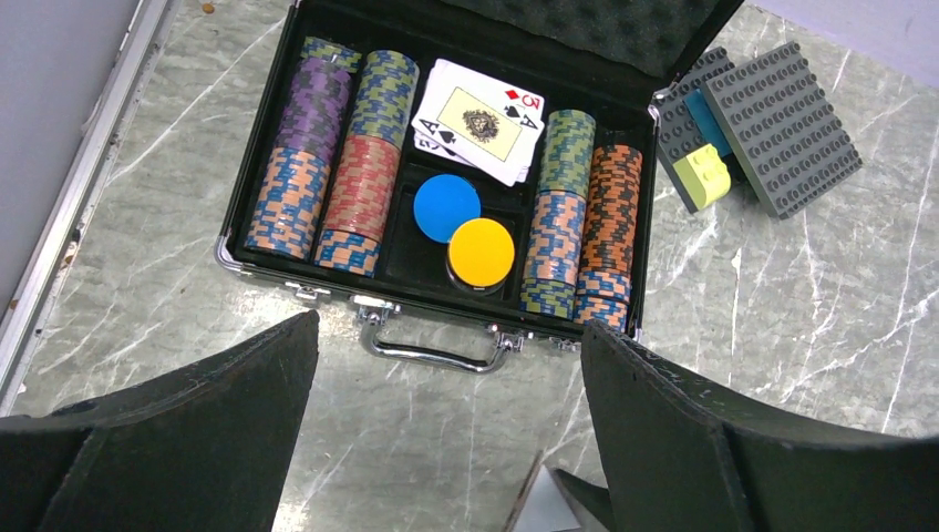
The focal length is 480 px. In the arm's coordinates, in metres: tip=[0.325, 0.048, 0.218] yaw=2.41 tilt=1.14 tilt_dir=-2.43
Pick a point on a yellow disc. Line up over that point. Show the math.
Yellow disc: pixel (482, 251)
Going straight down, the gripper lands at: (384, 356)
Gap right in the image ≈ 0.065 m
Gap up in the image ≈ 0.077 m
Image right, in the arm's axes = (cos(yaw), sin(yaw)) = (cos(2.41), sin(2.41)) = (-0.744, 0.668)
Image up, in the arm's axes = (-sin(yaw), cos(yaw)) = (-0.668, -0.744)
Move = gap right · image right + gap up · image up = 0.065 · (-0.744, 0.668) + 0.077 · (-0.668, -0.744) = (-0.100, -0.014) m
Goal = tip + move = (0.325, 0.048) + (-0.100, -0.014) = (0.225, 0.034) m
Distance to move = √((-0.100)² + (-0.014)²) = 0.101 m
Lined up to begin with (within 0.02 m)? 0.101 ≥ 0.02, so no
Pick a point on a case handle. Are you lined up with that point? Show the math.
Case handle: pixel (426, 353)
Going straight down, the gripper lands at: (384, 356)
Gap right in the image ≈ 0.030 m
Gap up in the image ≈ 0.003 m
Image right, in the arm's axes = (cos(yaw), sin(yaw)) = (cos(2.41), sin(2.41)) = (-0.744, 0.668)
Image up, in the arm's axes = (-sin(yaw), cos(yaw)) = (-0.668, -0.744)
Move = gap right · image right + gap up · image up = 0.030 · (-0.744, 0.668) + 0.003 · (-0.668, -0.744) = (-0.024, 0.018) m
Goal = tip + move = (0.325, 0.048) + (-0.024, 0.018) = (0.301, 0.066) m
Distance to move = √((-0.024)² + 0.018²) = 0.030 m
Lined up (within 0.02 m)? 0.030 ≥ 0.02, so no
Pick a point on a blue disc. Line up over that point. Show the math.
Blue disc: pixel (446, 206)
Going straight down, the gripper lands at: (384, 356)
Gap right in the image ≈ 0.038 m
Gap up in the image ≈ 0.108 m
Image right, in the arm's axes = (cos(yaw), sin(yaw)) = (cos(2.41), sin(2.41)) = (-0.744, 0.668)
Image up, in the arm's axes = (-sin(yaw), cos(yaw)) = (-0.668, -0.744)
Move = gap right · image right + gap up · image up = 0.038 · (-0.744, 0.668) + 0.108 · (-0.668, -0.744) = (-0.100, -0.055) m
Goal = tip + move = (0.325, 0.048) + (-0.100, -0.055) = (0.225, -0.007) m
Distance to move = √((-0.100)² + (-0.055)²) = 0.114 m
Lined up to begin with (within 0.02 m)? 0.114 ≥ 0.02, so no
